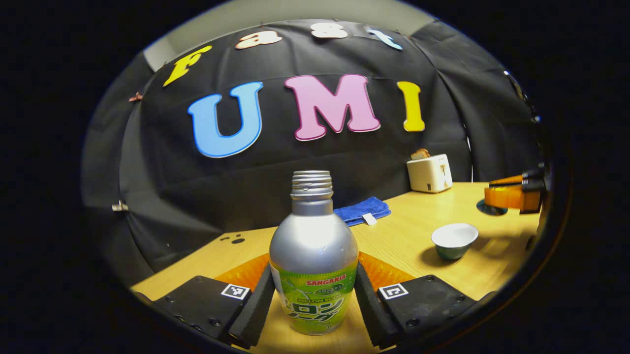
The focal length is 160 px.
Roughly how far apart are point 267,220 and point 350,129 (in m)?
0.516

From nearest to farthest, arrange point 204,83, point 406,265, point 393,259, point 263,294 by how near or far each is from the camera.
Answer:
point 263,294 < point 406,265 < point 393,259 < point 204,83

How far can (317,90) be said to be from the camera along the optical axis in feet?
1.687

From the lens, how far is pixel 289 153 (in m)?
0.551

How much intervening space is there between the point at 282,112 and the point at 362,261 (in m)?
0.561

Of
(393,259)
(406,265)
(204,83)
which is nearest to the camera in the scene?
(406,265)

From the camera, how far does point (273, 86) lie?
1.614 ft

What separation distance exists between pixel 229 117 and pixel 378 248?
25.85 inches

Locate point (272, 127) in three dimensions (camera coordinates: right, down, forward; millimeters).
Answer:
(-148, -213, 519)

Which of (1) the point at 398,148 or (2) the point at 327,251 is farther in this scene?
(1) the point at 398,148

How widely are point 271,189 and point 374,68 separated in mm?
792

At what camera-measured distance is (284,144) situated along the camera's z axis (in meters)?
0.540

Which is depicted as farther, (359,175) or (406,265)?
(359,175)

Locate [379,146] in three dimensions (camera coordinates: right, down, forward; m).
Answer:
(0.278, -0.161, 0.611)

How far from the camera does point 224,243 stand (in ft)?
1.538

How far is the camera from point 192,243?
48.7 cm

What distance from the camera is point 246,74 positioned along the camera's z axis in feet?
1.529

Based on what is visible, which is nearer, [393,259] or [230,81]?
[393,259]

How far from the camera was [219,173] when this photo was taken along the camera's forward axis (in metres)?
0.516

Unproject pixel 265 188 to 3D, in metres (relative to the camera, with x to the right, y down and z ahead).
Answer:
(-0.179, 0.033, 0.561)

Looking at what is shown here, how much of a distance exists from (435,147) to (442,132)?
0.135 meters

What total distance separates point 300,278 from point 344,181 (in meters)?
0.552

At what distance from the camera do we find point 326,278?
2.92 inches
